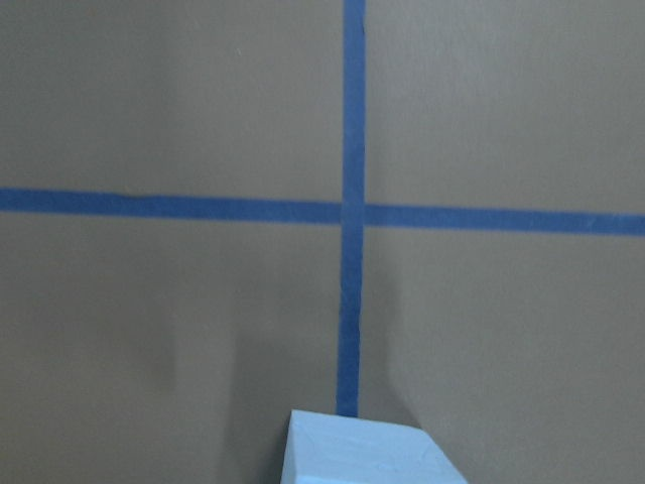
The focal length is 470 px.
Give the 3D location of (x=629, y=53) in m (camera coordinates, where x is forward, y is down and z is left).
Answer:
(0.216, -0.088, -0.142)

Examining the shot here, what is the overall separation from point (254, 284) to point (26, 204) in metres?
0.10

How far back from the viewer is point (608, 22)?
21.5 centimetres

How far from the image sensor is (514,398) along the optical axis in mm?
211

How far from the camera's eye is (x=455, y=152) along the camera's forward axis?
0.21 m

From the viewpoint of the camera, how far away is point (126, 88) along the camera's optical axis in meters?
0.20

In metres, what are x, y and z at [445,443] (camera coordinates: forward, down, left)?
(0.210, 0.089, -0.055)

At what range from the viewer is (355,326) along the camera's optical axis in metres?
0.21

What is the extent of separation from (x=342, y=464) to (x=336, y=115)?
14.1 centimetres

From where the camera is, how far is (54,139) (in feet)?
0.66

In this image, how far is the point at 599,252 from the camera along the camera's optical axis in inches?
8.43

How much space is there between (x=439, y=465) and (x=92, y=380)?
147mm

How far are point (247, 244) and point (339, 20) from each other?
0.11 m

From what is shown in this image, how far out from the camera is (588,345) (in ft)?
0.70

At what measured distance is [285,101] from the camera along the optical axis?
207mm

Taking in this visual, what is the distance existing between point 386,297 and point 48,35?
0.614 ft

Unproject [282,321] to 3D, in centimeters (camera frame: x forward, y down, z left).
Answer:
(20.6, 3.4, 1.8)

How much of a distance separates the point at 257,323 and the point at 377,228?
6.8 centimetres
